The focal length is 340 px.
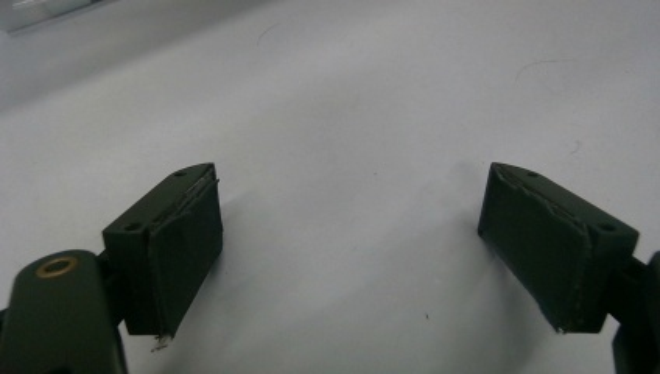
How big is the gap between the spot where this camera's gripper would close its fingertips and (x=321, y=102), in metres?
0.041

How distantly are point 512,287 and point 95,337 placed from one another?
10.2 cm

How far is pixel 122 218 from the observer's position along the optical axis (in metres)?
0.066

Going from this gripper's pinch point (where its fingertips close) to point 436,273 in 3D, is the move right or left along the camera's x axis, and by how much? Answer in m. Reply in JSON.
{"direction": "right", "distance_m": 0.022}

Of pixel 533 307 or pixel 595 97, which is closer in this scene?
pixel 533 307

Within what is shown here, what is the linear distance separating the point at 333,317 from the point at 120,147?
95 millimetres

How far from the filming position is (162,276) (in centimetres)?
6.4

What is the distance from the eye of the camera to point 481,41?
14.4 cm

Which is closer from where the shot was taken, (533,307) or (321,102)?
(533,307)

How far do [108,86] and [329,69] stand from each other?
0.087 meters

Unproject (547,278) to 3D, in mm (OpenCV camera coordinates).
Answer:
(47, 20, 72)

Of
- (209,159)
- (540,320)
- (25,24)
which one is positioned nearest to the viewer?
(540,320)

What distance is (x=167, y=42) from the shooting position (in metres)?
0.142

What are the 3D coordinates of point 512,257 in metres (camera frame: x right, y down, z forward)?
(0.045, 0.017, 0.083)

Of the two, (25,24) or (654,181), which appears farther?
(25,24)

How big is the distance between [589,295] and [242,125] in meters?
0.111

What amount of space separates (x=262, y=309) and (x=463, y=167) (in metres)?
0.080

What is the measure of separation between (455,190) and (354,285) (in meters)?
0.047

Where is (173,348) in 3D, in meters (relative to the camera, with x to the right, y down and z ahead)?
(-0.043, 0.044, 0.093)

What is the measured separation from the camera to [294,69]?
136 mm

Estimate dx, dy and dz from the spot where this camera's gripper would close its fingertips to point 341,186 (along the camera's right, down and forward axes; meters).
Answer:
(-0.006, -0.002, 0.002)

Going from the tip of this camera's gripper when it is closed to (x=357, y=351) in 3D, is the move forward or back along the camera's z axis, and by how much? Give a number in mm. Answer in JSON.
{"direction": "back", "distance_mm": 19}

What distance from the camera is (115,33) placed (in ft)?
0.471

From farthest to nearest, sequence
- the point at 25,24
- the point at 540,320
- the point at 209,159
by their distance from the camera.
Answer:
the point at 25,24
the point at 209,159
the point at 540,320

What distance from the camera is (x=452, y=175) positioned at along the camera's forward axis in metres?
0.116

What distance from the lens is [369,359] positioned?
9.2 centimetres

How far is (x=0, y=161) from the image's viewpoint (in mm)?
117
